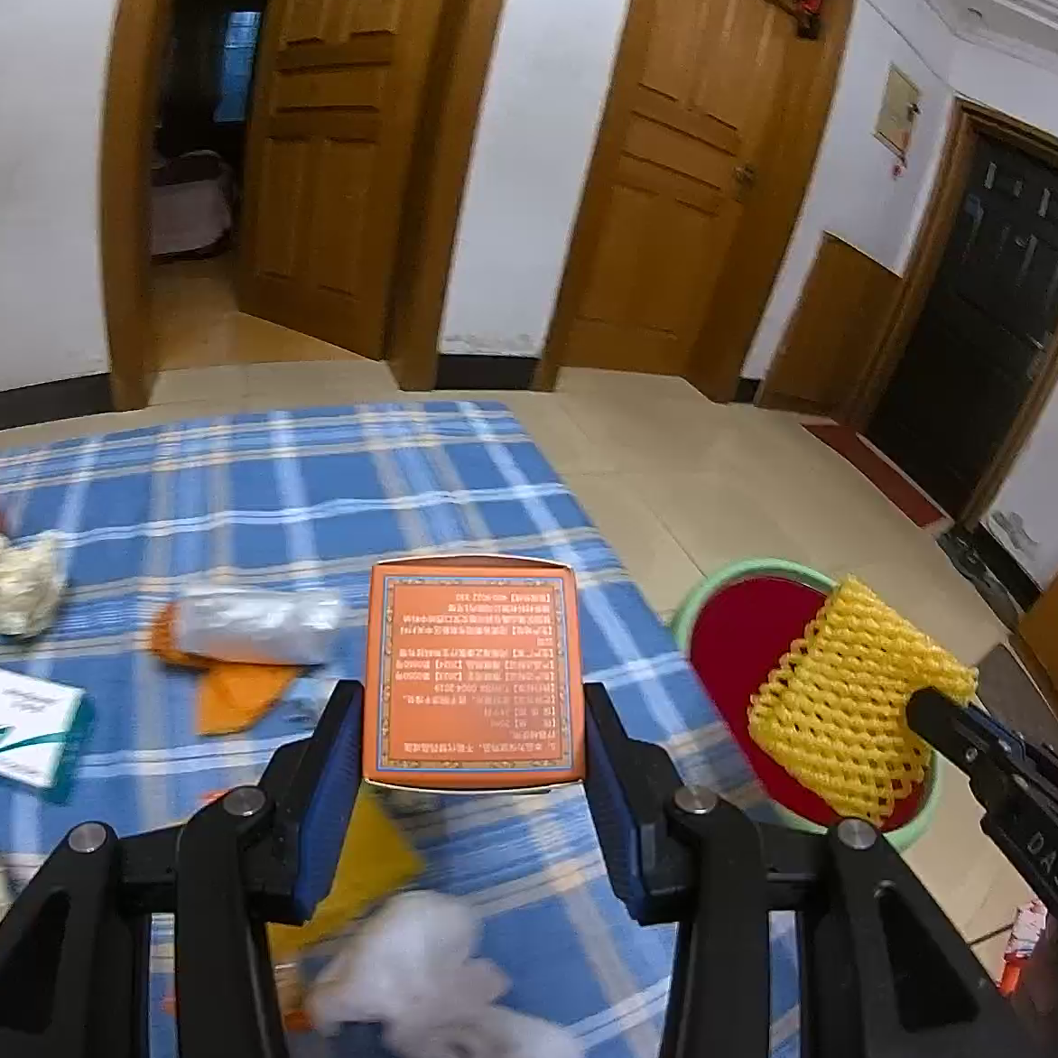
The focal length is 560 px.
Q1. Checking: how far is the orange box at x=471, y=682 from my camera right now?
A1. About 10.8 cm.

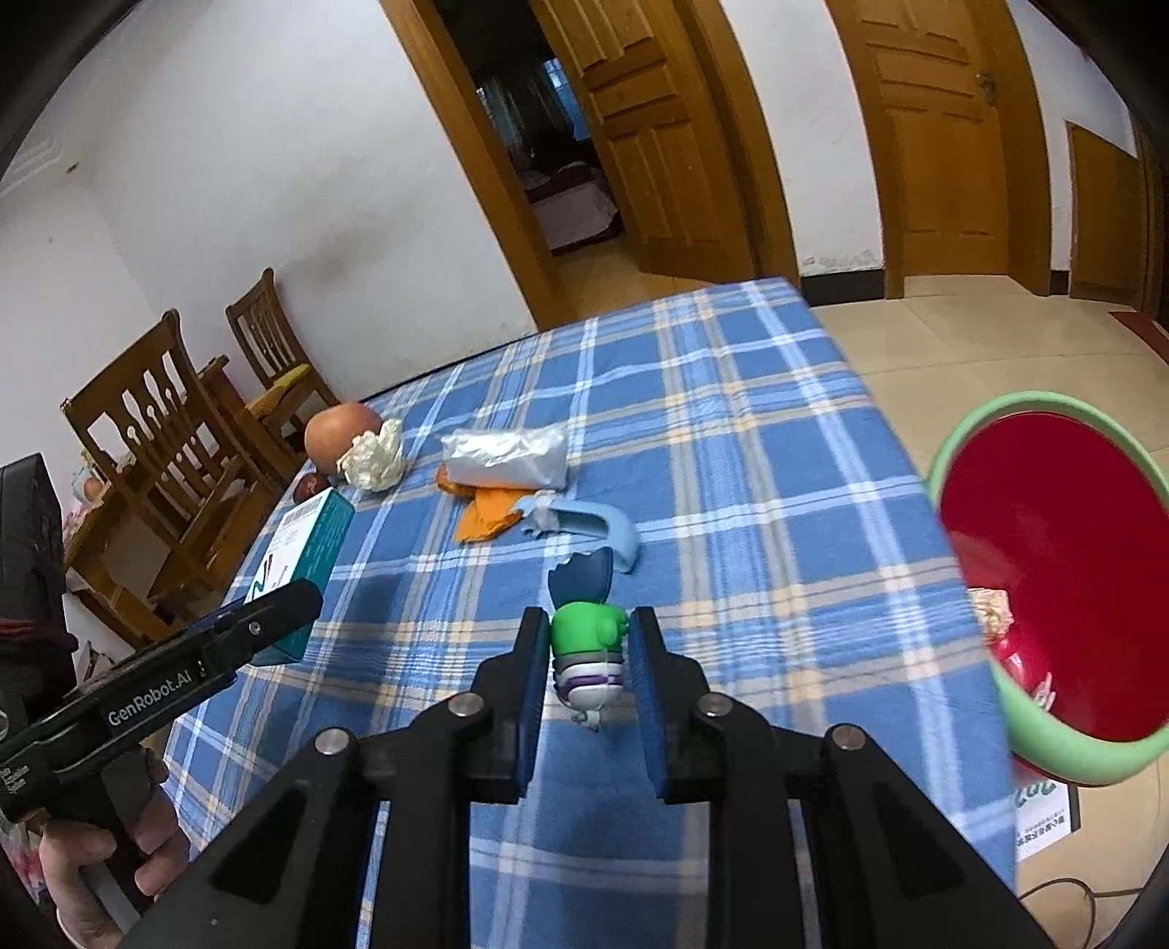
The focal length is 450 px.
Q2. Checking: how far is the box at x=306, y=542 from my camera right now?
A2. About 17.6 cm.

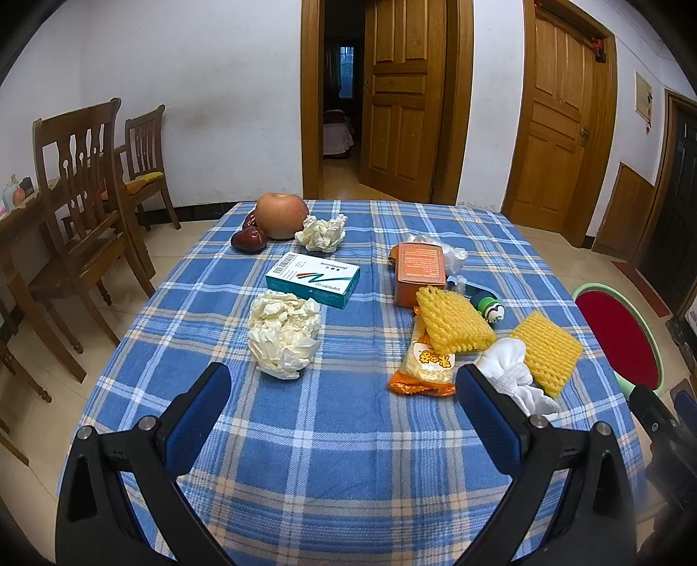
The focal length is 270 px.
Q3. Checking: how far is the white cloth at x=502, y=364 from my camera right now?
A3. About 16.4 cm.

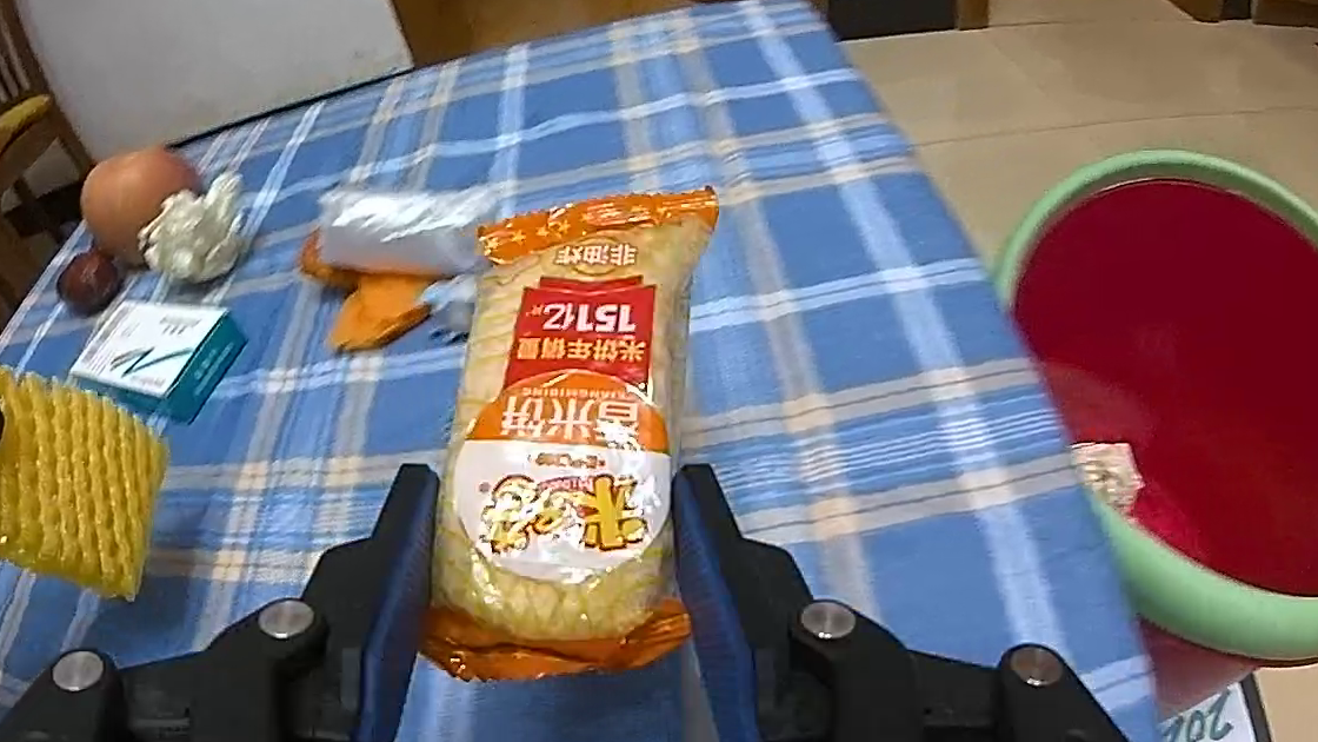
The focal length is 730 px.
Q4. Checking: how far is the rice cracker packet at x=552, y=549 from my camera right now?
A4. About 10.6 cm.

